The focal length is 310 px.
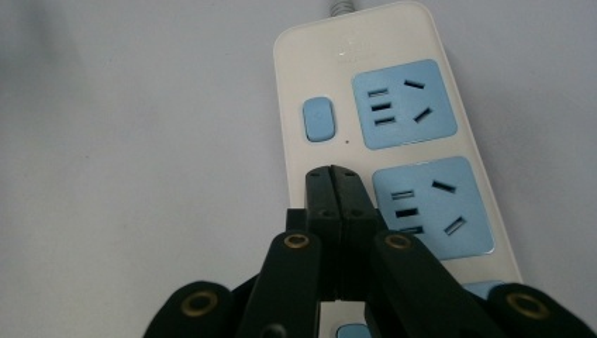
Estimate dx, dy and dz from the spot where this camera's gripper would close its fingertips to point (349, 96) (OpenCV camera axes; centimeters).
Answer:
(1.2, -3.6, 1.1)

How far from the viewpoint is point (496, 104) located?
0.141m

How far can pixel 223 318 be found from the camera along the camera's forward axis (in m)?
0.048

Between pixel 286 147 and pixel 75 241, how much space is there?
12.9cm

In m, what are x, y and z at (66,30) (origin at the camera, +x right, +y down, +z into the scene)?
(-0.161, -0.096, 0.211)

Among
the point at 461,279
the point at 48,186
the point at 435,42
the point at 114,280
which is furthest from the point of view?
the point at 48,186

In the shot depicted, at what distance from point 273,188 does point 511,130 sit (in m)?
0.112

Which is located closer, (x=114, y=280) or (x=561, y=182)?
(x=561, y=182)

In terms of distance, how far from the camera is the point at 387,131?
0.116 m

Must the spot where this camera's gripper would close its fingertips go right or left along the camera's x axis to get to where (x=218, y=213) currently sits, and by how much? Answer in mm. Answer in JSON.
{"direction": "left", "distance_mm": 48}

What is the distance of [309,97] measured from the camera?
4.99 inches

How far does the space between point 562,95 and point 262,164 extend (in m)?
0.141

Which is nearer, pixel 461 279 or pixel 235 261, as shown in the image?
pixel 461 279

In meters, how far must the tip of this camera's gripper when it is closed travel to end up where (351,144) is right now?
0.020

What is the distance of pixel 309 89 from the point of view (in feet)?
0.420

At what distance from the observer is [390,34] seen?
0.422 ft

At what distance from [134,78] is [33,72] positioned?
81 millimetres

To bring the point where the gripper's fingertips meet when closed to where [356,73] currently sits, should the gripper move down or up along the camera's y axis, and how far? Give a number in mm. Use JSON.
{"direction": "up", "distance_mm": 46}

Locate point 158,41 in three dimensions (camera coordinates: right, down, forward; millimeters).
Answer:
(-88, -80, 192)

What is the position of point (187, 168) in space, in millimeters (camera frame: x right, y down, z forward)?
(-58, 0, 161)

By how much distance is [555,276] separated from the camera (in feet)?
0.385

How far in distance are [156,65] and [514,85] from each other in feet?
0.637

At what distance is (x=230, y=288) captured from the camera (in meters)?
0.139

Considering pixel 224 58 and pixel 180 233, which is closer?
pixel 180 233

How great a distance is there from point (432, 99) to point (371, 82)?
2.5 cm

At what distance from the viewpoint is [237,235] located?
0.145m

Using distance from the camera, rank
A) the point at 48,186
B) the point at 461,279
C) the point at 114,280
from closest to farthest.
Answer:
the point at 461,279, the point at 114,280, the point at 48,186
